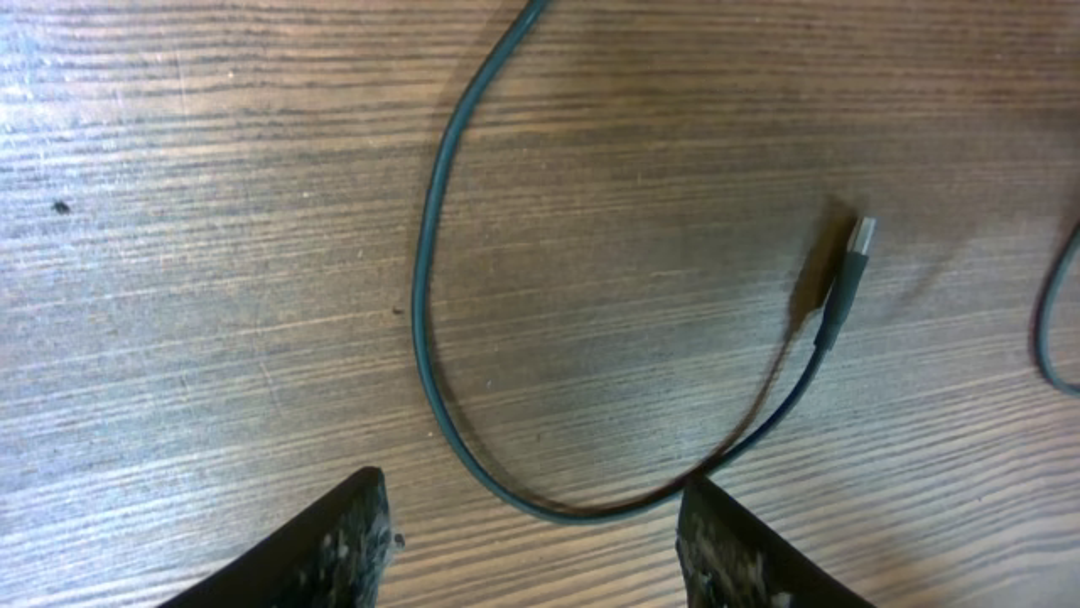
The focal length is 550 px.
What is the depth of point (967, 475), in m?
0.270
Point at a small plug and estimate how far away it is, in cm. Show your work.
Pixel: (846, 281)
Edges: (823, 347), (869, 218)
Apparent span = √((869 - 823)² + (347 - 218)²) = 137 px
Real span ≈ 4.9 cm
Distance from the camera = focal length · real span / apparent span = 550 · 4.9 / 137 = 19.7 cm
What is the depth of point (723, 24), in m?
0.162
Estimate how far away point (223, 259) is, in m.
0.142
